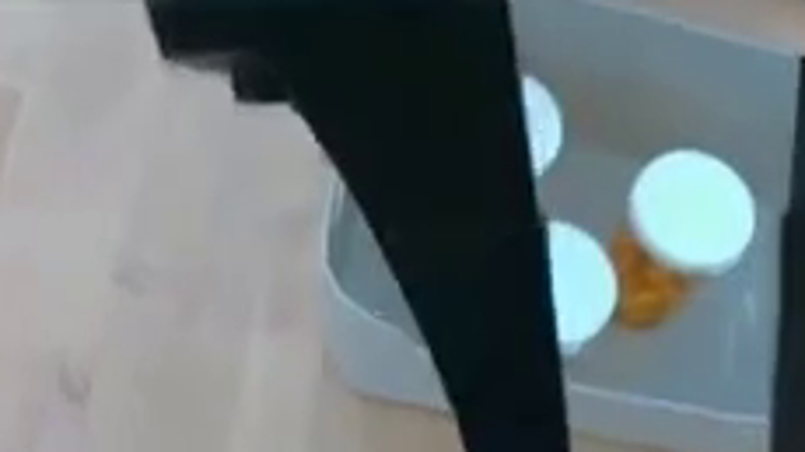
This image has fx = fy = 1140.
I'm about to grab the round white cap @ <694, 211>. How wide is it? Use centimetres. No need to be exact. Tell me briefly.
I'd estimate 4 centimetres.
